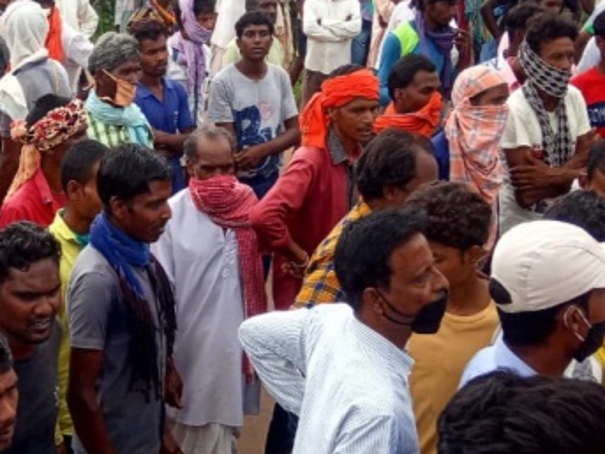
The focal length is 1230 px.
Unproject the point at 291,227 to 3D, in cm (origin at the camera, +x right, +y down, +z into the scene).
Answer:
(-4, 0, 489)

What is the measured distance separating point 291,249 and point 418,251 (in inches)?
68.0

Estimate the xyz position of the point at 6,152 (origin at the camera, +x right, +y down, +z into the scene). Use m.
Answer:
(-1.54, -0.38, 6.30)

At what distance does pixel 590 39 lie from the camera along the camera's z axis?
24.7 feet

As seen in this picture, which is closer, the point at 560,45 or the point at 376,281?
the point at 376,281

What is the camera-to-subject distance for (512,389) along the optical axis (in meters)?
2.14

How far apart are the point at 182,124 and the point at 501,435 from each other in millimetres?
4631

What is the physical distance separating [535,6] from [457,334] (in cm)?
416

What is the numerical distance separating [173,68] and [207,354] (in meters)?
3.50

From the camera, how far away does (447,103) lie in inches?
340

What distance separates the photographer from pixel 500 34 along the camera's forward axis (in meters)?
10.1

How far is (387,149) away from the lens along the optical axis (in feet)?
13.1

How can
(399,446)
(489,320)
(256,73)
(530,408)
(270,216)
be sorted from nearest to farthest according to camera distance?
(530,408), (399,446), (489,320), (270,216), (256,73)

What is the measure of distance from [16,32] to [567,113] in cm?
347

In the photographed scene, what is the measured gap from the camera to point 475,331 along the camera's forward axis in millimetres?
3479

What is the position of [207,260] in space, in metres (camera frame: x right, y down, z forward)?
(-0.34, 0.12, 4.44)

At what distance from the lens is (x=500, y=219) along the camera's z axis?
526cm

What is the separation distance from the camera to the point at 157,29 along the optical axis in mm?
6208

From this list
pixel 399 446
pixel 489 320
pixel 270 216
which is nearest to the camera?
pixel 399 446

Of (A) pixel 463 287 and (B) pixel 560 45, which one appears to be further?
(B) pixel 560 45

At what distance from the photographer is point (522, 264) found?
9.74 ft

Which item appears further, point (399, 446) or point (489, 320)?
point (489, 320)

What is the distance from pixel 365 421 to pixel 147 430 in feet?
4.76
